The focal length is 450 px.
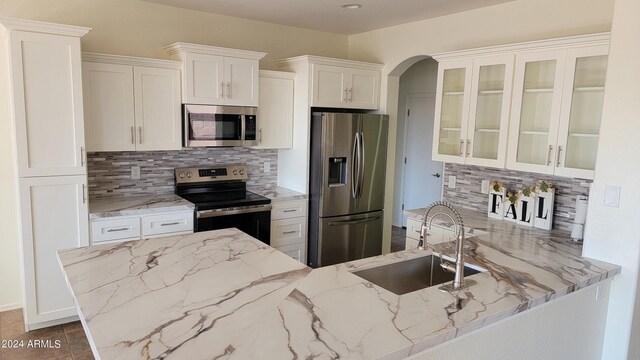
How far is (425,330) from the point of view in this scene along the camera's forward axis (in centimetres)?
155

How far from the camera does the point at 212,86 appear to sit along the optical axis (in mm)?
3875

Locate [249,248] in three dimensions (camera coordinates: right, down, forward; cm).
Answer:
(-39, 38, 244)

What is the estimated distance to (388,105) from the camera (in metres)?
4.71

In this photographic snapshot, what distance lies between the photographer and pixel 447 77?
3.71 meters

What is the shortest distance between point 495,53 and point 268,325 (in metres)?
2.72

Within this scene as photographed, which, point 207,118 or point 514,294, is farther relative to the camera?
point 207,118

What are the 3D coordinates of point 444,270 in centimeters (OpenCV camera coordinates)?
(68, 50, 244)

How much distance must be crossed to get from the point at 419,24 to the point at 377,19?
16.2 inches

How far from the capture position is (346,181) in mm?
4371

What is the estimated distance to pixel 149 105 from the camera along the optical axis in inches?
146

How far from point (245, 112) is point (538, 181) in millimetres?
2546

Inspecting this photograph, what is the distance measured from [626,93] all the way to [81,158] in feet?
11.4

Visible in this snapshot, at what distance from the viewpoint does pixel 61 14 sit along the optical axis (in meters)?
3.55

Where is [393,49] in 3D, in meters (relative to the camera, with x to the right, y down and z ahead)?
(0.76, -1.35, 4.62)

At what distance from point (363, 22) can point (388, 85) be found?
0.69 metres

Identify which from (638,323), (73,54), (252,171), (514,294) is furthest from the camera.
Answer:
(252,171)

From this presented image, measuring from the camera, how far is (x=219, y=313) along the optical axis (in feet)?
5.31

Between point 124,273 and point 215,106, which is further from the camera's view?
point 215,106

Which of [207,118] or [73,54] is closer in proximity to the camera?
[73,54]

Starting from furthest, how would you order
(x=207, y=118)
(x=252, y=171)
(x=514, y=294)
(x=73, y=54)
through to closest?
(x=252, y=171) > (x=207, y=118) > (x=73, y=54) > (x=514, y=294)

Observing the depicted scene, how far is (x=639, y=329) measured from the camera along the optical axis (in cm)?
248

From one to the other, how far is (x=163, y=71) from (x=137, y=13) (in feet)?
2.08
